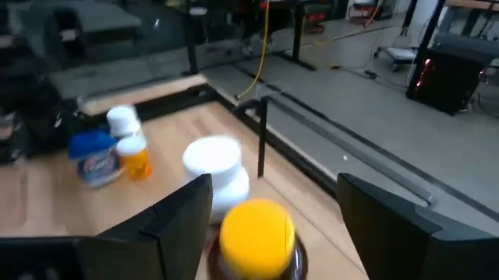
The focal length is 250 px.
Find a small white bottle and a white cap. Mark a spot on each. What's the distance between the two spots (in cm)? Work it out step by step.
Small white bottle: pixel (123, 121), depth ≈ 42.3 cm
White cap: pixel (212, 154), depth ≈ 21.7 cm
Gap in the image plane ≈ 19.0 cm
Depth gap = 42.3 − 21.7 = 20.6 cm
Total distance = √(gap in the image plane² + depth gap²) = √(19.0² + 20.6²) = 28.0 cm
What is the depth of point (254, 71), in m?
2.908
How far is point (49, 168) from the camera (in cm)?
45.1
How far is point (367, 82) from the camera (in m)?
2.644
